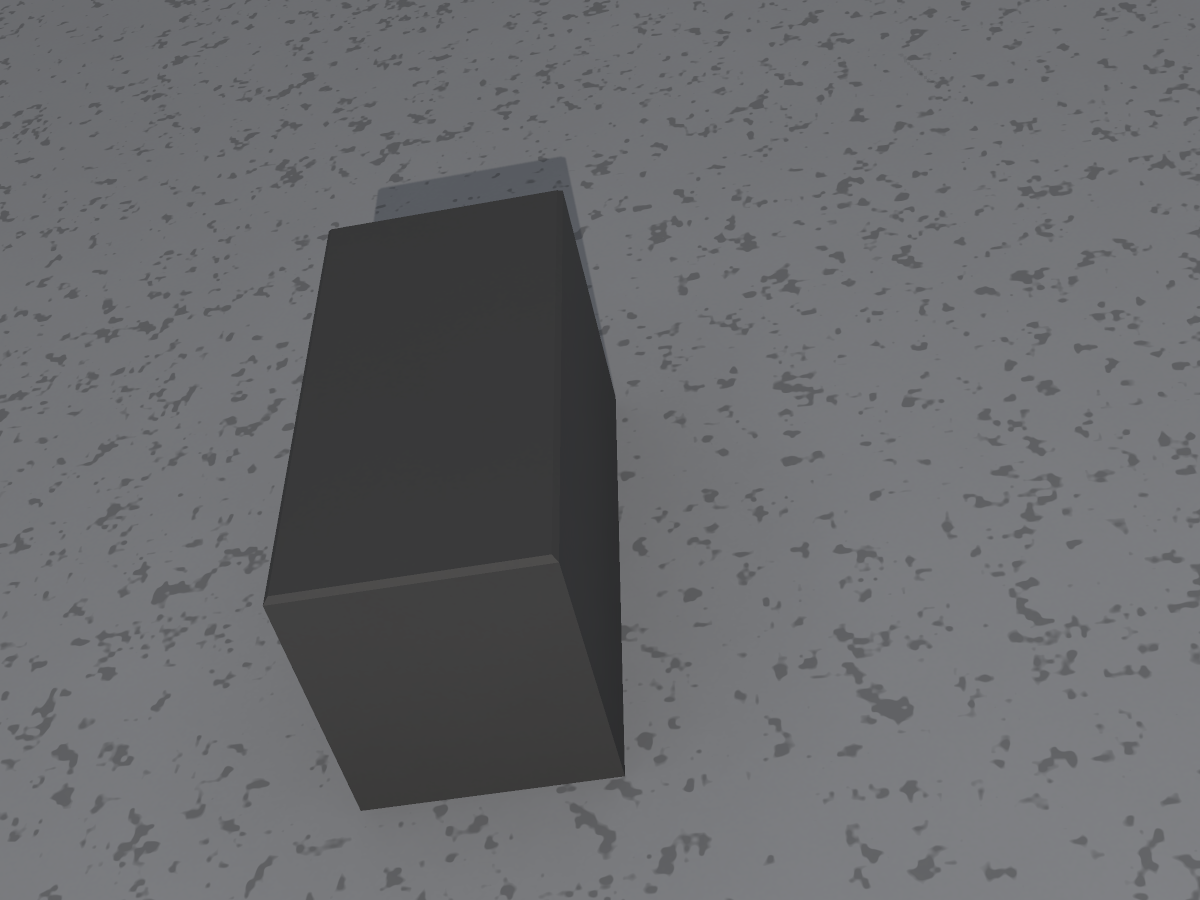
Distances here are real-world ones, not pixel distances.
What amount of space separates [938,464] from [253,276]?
0.503 ft

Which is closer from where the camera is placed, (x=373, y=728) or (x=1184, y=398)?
(x=373, y=728)

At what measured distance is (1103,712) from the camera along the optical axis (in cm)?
24.8

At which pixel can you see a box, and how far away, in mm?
(455, 510), 235 mm

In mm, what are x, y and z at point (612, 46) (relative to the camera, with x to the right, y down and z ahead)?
(3, -92, 409)

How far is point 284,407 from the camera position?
1.098 feet

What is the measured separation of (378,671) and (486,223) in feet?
0.261

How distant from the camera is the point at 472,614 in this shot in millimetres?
232

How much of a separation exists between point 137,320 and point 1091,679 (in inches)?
8.15

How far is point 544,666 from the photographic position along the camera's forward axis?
9.41 inches

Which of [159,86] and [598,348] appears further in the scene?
[159,86]

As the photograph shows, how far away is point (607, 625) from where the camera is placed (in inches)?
10.28

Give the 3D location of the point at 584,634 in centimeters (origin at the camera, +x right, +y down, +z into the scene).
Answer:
(-0.2, 2.4, 23.8)

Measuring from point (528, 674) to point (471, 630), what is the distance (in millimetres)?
11

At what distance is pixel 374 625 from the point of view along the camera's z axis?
0.233 m

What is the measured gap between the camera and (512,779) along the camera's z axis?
25.5 centimetres

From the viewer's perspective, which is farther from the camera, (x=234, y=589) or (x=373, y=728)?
(x=234, y=589)

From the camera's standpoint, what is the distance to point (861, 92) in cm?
37.4
